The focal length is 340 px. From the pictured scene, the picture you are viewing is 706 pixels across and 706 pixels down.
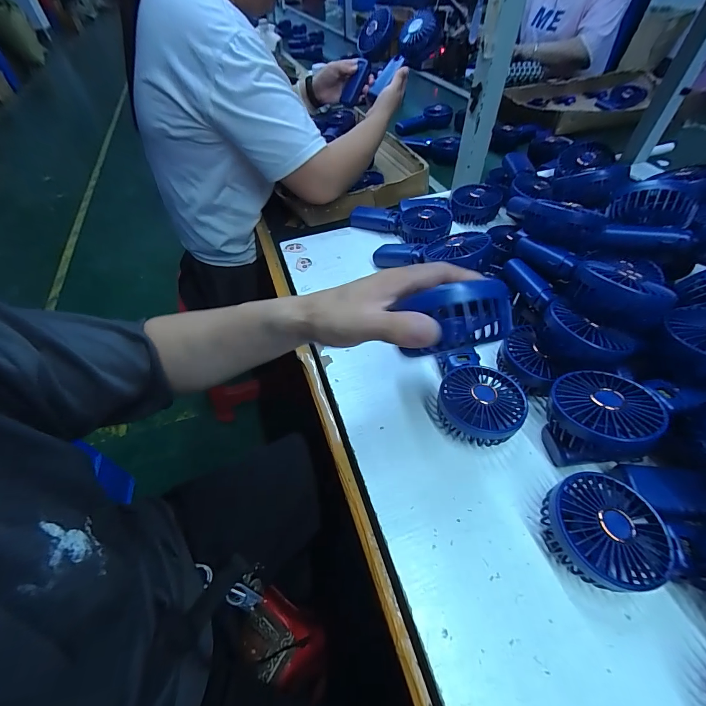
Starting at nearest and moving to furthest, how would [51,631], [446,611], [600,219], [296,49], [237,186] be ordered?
1. [51,631]
2. [446,611]
3. [600,219]
4. [237,186]
5. [296,49]

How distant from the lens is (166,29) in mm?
506

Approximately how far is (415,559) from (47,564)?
0.28 m

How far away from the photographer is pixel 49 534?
0.23m

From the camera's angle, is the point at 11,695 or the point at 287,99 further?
the point at 287,99

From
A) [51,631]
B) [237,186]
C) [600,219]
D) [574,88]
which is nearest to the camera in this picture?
[51,631]

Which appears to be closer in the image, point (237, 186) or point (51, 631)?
point (51, 631)

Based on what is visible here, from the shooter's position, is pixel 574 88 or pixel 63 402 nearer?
pixel 63 402

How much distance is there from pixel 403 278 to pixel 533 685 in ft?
1.04

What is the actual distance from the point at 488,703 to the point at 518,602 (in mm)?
72

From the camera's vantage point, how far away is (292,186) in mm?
604

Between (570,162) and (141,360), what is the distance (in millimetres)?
794

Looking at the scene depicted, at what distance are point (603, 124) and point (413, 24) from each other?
2.283 feet

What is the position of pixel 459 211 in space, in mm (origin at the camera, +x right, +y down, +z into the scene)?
(196, -262, 638)

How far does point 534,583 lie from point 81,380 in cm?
41.4

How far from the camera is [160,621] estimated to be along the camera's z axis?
1.061ft

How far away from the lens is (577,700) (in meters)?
0.25

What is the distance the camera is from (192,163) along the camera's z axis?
618 millimetres

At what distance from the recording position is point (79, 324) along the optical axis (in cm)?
29.1

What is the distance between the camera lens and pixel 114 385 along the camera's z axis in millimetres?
290

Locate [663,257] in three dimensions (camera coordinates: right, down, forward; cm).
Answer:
(38.5, -11.8, 43.9)

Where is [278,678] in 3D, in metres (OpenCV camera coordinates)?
(-0.101, 0.441, 0.444)

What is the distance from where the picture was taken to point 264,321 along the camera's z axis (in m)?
0.29
